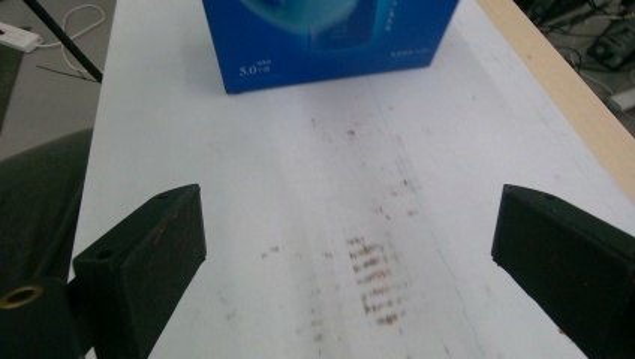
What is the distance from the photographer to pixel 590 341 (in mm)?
67

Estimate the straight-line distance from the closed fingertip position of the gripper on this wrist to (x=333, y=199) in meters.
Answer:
0.187

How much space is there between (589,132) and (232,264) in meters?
0.415

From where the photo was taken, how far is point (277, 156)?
1.051 feet

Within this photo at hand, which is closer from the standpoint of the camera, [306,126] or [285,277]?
[285,277]

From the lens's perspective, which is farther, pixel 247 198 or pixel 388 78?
pixel 388 78

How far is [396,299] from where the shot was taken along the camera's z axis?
0.841ft

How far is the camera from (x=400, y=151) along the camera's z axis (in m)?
0.329

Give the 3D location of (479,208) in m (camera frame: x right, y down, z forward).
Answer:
(0.151, 0.028, 0.301)

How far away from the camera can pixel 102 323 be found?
6.1cm

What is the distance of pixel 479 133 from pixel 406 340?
22.6 centimetres

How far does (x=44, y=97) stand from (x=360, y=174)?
144.8 cm

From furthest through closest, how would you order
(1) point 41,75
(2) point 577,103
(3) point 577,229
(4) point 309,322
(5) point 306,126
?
(1) point 41,75 → (2) point 577,103 → (5) point 306,126 → (4) point 309,322 → (3) point 577,229

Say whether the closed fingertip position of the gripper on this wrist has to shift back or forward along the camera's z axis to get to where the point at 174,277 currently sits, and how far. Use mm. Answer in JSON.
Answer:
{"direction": "back", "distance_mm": 34}

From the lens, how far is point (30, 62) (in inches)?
51.96

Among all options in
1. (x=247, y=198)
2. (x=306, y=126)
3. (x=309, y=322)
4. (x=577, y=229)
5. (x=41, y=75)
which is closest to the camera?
(x=577, y=229)

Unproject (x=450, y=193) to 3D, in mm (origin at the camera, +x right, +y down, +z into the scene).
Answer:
(126, 14, 308)

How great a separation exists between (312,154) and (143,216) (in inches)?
9.93

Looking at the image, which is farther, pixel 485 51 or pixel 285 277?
pixel 485 51

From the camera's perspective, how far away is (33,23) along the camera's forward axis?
4.698ft

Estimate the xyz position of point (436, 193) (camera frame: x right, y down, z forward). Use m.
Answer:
(0.113, 0.014, 0.307)

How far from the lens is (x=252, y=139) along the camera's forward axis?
12.98 inches

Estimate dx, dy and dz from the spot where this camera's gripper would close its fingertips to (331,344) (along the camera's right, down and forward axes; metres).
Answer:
(0.002, 0.115, 0.126)

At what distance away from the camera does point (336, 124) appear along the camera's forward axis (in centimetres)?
34.4

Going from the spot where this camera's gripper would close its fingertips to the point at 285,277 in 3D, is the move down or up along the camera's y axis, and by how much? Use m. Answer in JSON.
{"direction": "down", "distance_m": 0.073}

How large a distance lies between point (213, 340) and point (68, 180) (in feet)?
0.924

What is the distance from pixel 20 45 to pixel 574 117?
184.2 centimetres
